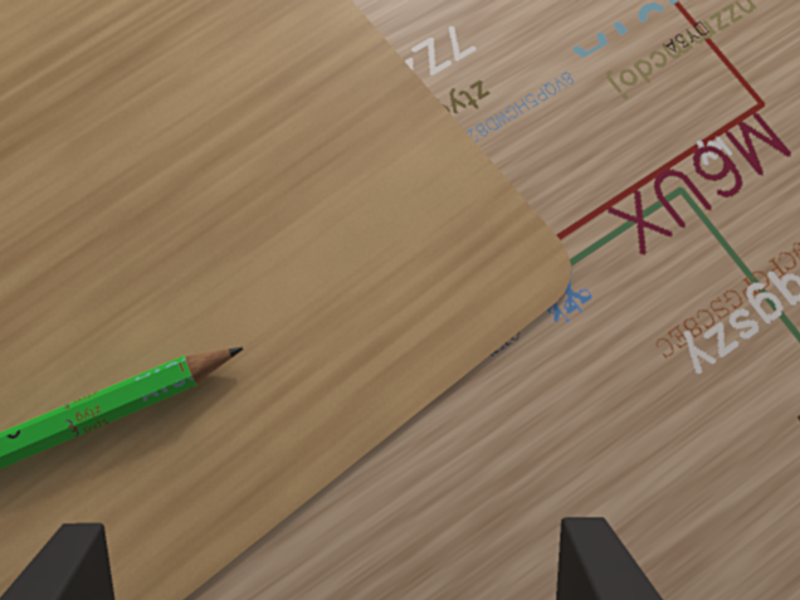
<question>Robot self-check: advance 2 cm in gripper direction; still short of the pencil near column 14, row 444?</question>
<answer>Yep.</answer>
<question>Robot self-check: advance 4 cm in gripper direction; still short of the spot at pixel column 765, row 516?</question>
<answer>Yep.</answer>
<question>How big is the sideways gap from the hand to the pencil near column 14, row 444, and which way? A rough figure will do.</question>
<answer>3 in left.</answer>
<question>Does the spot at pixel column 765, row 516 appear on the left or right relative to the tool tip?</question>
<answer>I'm going with right.</answer>
